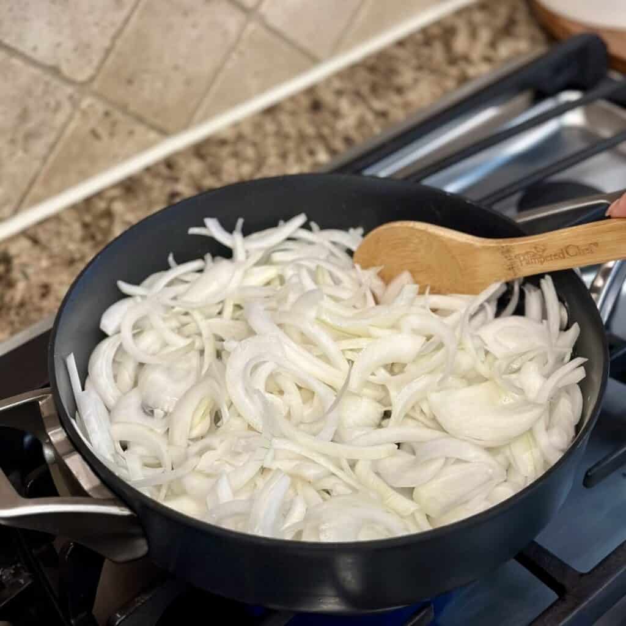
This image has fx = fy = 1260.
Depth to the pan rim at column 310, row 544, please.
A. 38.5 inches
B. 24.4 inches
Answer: B
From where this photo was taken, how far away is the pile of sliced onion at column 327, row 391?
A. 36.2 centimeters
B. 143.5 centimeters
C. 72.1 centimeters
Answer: C
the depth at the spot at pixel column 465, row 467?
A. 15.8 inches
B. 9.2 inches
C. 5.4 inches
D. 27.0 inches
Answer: D
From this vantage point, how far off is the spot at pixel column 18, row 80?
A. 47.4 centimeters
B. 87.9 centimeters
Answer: B
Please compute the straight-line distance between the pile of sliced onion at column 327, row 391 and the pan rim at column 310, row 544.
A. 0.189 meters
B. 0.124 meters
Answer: B
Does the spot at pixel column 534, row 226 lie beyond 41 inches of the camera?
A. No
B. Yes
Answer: A
